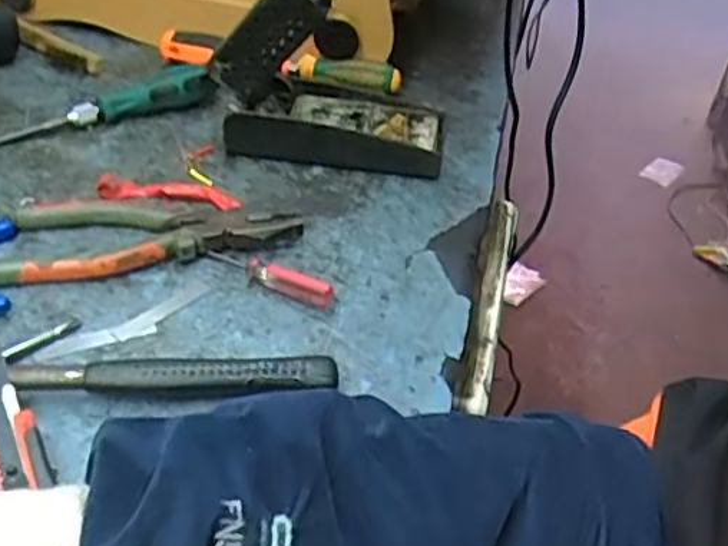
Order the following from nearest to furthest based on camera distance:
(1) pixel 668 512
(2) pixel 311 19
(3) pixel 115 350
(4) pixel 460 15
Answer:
1. (1) pixel 668 512
2. (3) pixel 115 350
3. (2) pixel 311 19
4. (4) pixel 460 15

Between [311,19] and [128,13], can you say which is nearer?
[311,19]

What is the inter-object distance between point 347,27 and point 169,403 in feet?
1.276

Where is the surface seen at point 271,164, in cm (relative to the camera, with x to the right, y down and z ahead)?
(-6.9, -8.1, 60.7)

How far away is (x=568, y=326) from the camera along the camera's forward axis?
1.724 metres

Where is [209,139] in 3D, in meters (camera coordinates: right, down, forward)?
(-0.118, -0.102, 0.623)

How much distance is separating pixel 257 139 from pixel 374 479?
34.8 centimetres

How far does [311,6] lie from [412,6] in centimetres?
32.6

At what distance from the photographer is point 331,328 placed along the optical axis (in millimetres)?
477

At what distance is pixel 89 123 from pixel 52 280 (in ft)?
0.597

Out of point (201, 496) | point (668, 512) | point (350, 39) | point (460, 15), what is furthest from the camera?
point (460, 15)

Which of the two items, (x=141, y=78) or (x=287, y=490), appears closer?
(x=287, y=490)

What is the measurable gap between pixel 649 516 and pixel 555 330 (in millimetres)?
1407

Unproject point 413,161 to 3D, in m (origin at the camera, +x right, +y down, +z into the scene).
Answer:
(0.036, -0.082, 0.598)

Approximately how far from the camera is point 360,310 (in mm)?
494

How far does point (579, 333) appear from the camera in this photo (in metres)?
1.700

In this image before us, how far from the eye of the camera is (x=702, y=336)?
1779 mm

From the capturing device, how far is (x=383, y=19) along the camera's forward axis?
2.194 ft

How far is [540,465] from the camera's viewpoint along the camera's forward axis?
0.319 metres

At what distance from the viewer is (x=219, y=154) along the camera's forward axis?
0.607 meters

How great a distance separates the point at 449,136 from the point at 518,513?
404 millimetres

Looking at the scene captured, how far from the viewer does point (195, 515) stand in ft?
0.870

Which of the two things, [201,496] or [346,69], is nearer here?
[201,496]
